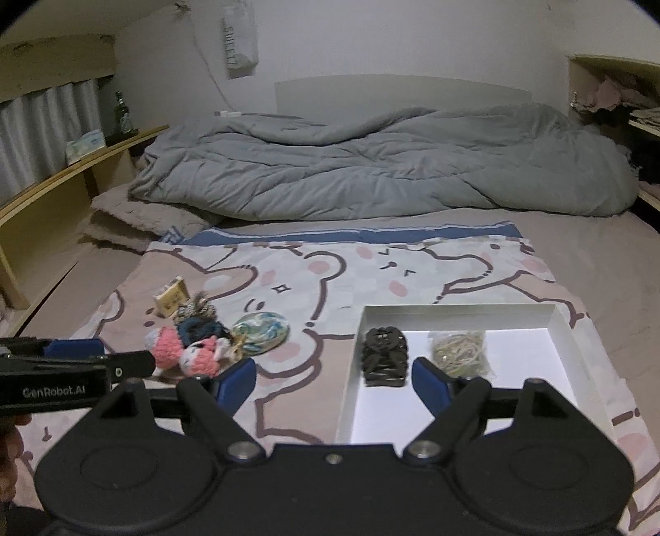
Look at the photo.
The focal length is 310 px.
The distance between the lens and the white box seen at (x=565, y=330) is 358 mm.
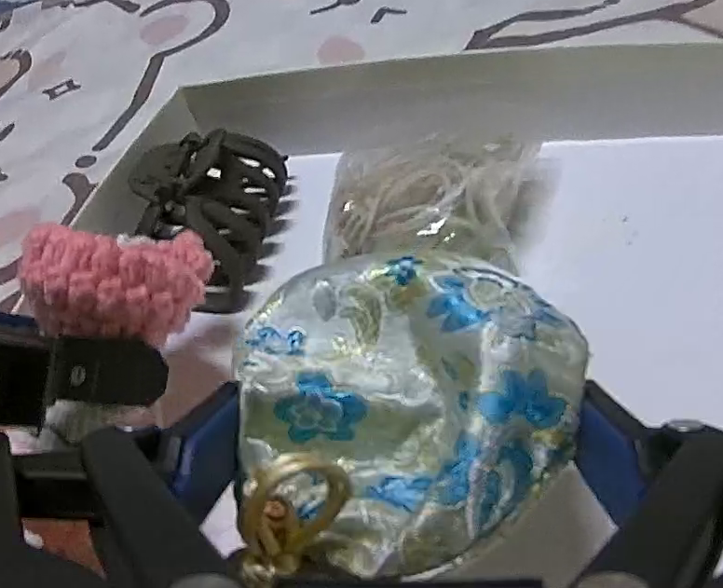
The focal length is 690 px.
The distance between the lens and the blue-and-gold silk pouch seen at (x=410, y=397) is 124 mm.
